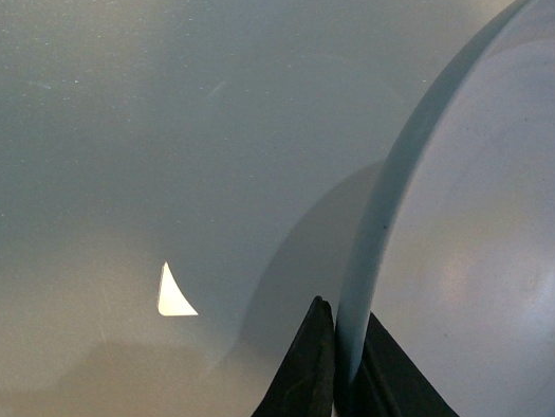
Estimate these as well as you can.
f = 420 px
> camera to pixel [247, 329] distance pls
The camera is 16.3cm from pixel [247, 329].
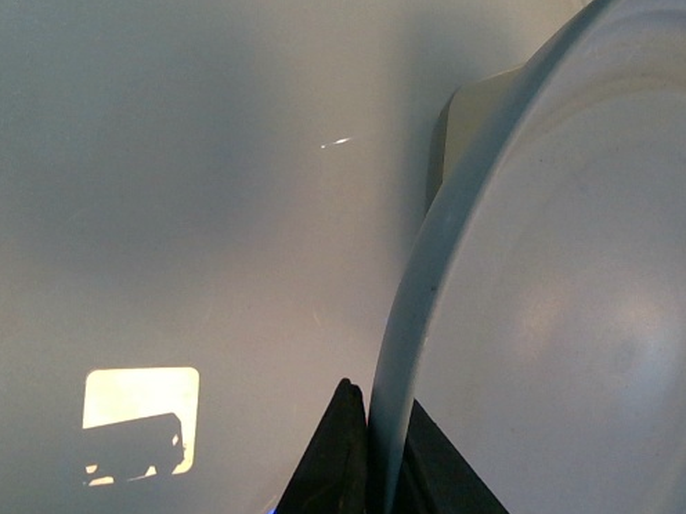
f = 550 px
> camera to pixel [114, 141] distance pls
The camera is 34.0cm from pixel [114, 141].
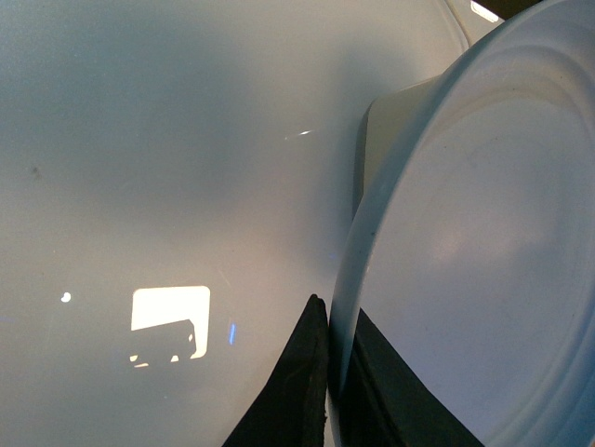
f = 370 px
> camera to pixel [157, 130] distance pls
The camera is 34.5cm from pixel [157, 130].
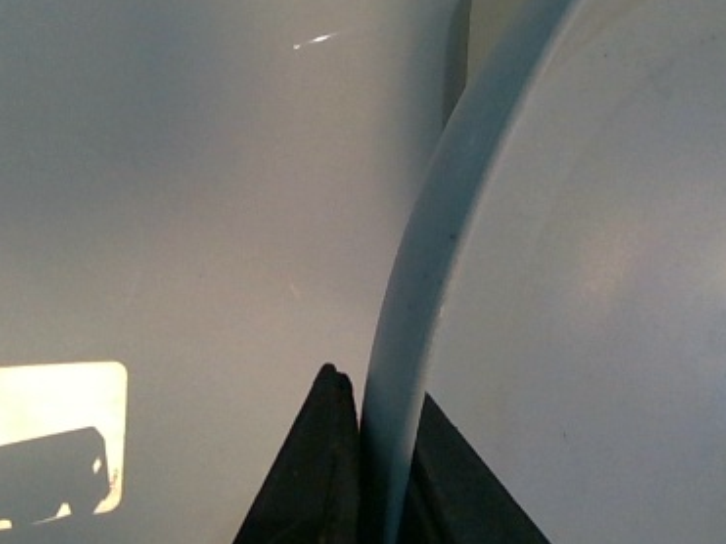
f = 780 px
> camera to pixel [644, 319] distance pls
The camera is 14.7cm from pixel [644, 319].
